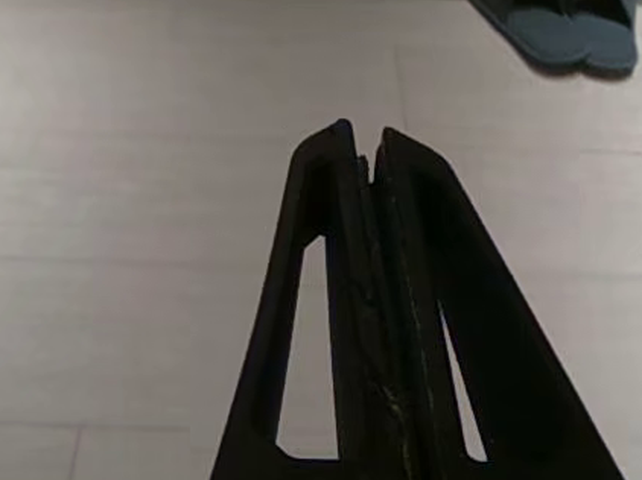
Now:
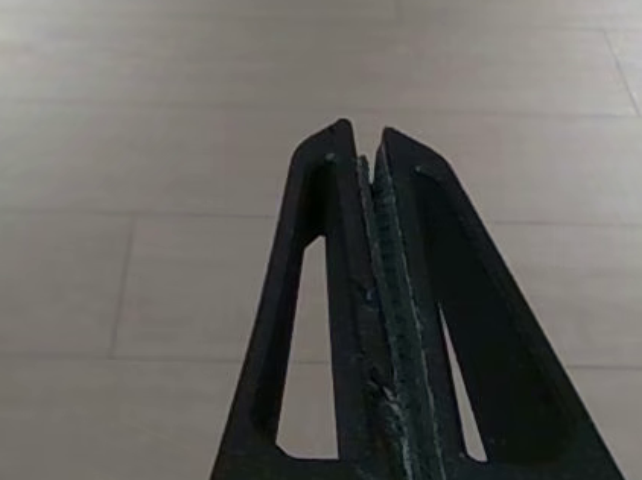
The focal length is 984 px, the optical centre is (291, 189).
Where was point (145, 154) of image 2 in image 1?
[96, 335]
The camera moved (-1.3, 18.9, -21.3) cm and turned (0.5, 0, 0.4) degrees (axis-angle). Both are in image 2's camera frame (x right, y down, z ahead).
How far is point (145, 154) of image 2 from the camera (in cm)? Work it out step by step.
Match in image 1: (96, 335)
Lens distortion: small
With the camera's turn undone = (96, 335) rotated by (-0.5, 0, -0.4) degrees = (97, 345)
Shift in y = 345 - 154 = 191 px
Pixels from centre = 345 - 189 = 156 px
Depth = (focal length · move down - pixels from centre · move ahead) / shift = (984 · 18.9 - 156 · (-21.3)) / 191 = (18597.6 - (-3322.8)) / 191 = 21920.4 / 191 = 114.8 cm
